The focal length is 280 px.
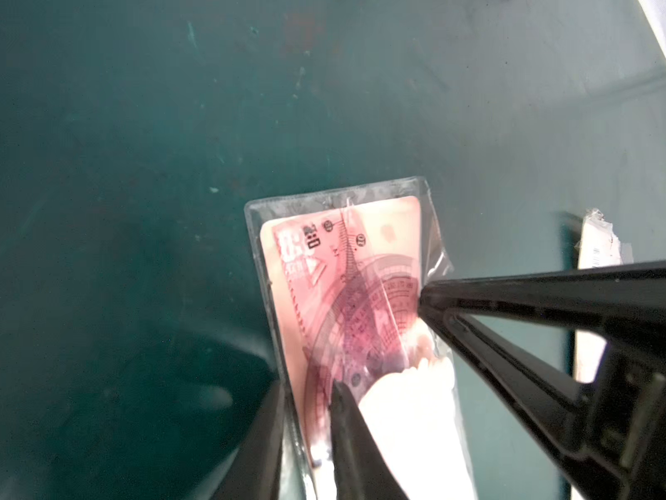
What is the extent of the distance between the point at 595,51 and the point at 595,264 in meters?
0.188

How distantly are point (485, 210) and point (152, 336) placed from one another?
0.170m

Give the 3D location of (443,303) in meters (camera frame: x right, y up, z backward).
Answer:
(0.044, -0.020, -0.117)

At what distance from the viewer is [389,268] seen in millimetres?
117

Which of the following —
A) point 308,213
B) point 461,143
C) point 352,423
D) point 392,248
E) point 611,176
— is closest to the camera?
point 352,423

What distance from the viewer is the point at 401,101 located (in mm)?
127

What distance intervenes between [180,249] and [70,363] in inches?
1.37

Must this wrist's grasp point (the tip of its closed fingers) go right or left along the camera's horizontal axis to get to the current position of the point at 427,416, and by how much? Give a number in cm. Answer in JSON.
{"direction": "right", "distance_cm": 4.7}

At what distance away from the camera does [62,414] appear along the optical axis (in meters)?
0.061

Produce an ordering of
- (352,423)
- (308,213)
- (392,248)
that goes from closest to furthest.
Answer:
(352,423) < (308,213) < (392,248)

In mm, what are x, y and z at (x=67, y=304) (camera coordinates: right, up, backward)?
(-63, -12, -61)

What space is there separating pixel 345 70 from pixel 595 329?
0.113 meters

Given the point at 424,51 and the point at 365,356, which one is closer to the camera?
the point at 365,356

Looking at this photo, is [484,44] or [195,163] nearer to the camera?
[195,163]

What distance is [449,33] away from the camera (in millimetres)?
147

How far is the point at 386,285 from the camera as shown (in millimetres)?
115

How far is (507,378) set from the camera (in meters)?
0.102

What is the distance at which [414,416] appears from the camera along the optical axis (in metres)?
0.117

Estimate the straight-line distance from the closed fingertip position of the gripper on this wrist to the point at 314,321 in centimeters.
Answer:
2.6

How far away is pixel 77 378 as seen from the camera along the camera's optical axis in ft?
0.204

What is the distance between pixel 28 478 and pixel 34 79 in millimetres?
85

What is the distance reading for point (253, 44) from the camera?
0.086m

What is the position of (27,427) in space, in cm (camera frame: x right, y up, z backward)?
(-6.9, -3.7, -5.7)

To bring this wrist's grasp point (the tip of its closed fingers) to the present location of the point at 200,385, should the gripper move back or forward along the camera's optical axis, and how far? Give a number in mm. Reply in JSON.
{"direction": "back", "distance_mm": 17}

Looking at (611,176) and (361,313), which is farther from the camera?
(611,176)

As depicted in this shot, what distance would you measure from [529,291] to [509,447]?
13.8 cm

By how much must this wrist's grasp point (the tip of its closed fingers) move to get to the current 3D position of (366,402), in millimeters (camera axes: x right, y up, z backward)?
(20, -3, -7)
